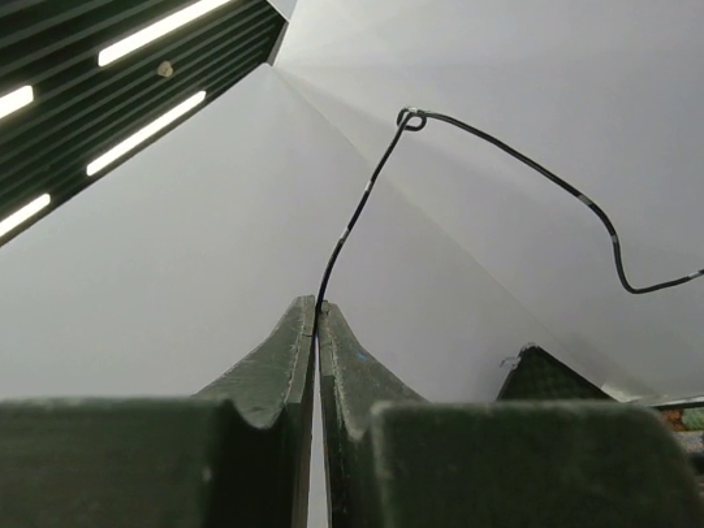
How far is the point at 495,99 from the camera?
30.65 inches

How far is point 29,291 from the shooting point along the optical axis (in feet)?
2.169

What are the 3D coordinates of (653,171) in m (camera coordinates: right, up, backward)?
(0.421, 0.130, -0.729)

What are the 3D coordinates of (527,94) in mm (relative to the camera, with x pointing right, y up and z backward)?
(254, 246, -746)

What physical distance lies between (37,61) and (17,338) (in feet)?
6.946

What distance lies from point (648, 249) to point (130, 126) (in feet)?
10.928

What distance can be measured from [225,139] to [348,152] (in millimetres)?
248

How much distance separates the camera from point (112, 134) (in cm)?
322.2

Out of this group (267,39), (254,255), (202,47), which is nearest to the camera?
(254,255)

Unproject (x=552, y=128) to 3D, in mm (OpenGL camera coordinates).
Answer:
(295, 201, -764)

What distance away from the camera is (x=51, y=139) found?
8.856ft

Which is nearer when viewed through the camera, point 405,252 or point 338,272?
point 338,272

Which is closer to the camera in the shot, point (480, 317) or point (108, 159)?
point (480, 317)

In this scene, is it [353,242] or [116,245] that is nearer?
[116,245]

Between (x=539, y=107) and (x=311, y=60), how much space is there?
417mm

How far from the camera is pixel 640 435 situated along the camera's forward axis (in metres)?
0.034

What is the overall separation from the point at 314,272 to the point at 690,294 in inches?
23.86

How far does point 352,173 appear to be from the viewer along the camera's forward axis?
3.274 feet

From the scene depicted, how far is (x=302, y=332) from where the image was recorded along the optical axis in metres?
0.112

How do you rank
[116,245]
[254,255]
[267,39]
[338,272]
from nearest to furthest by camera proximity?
[116,245]
[254,255]
[338,272]
[267,39]

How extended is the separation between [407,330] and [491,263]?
24.9 cm

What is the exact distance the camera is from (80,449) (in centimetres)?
3.1

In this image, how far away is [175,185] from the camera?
818mm
